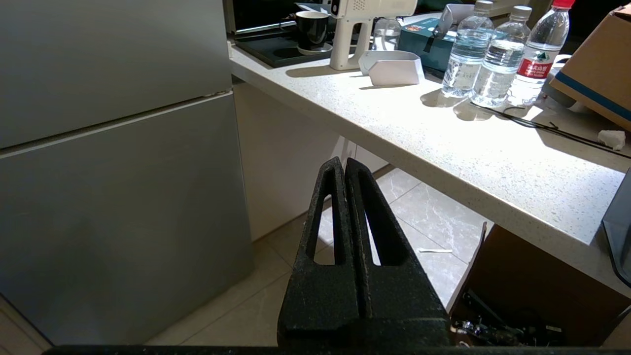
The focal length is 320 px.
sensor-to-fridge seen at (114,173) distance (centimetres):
70.6
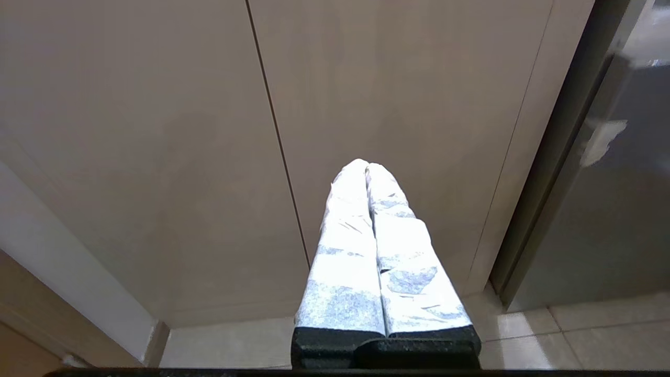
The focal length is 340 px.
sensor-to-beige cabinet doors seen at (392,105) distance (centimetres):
61.1
